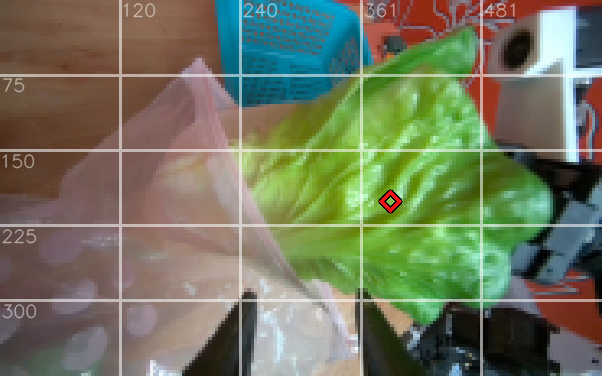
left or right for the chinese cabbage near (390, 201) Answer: right
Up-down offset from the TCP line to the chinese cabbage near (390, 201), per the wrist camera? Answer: up 0.044 m
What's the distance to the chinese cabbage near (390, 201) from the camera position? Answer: 0.084 m
